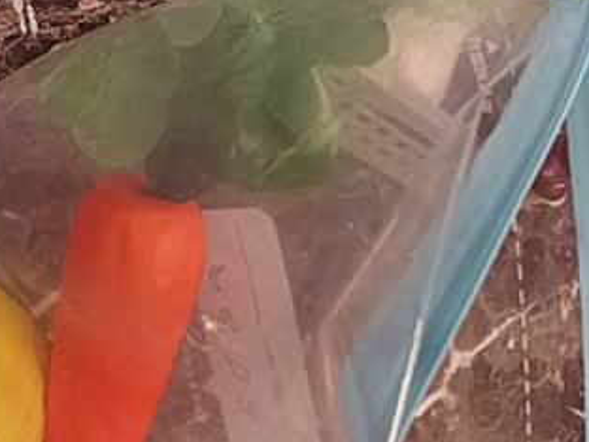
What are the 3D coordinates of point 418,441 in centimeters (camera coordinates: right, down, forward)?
(7.0, 12.9, 35.9)

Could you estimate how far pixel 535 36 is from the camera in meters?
0.111

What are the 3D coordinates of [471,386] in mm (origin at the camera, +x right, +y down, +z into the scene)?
(111, 107, 396)

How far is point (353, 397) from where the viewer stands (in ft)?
0.278

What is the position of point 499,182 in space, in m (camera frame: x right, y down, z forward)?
(0.031, -0.006, 0.094)

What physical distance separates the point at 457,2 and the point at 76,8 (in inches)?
9.28

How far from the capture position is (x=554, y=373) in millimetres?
447

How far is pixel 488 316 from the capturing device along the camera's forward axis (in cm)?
42.0

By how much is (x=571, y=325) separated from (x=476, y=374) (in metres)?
0.124

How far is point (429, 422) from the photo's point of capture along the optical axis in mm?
368

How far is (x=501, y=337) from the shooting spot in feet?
1.389

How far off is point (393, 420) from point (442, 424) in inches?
12.49

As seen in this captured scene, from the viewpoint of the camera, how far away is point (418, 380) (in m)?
0.084

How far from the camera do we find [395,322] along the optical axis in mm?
87

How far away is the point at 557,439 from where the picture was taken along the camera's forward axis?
0.433m
